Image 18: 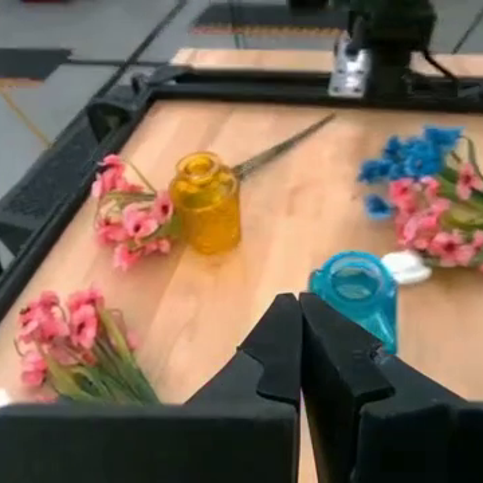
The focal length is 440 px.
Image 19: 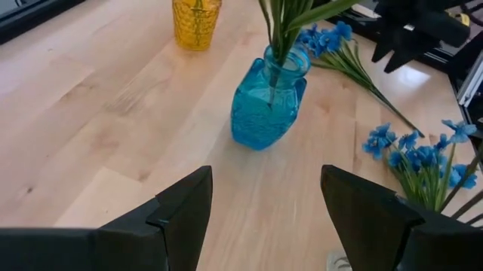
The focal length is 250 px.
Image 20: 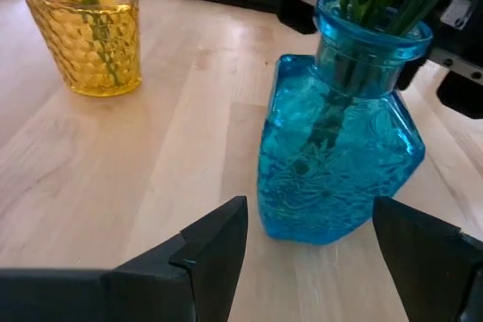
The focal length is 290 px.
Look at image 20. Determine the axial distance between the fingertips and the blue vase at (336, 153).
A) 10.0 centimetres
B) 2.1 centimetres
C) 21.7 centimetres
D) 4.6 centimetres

B) 2.1 centimetres

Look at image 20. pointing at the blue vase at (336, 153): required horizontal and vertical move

1.2 centimetres to the right, 1.7 centimetres up

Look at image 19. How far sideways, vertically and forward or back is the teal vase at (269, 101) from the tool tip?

1.6 centimetres to the right, 0.4 centimetres up, 15.4 centimetres forward

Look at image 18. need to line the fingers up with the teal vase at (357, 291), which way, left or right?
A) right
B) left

A) right

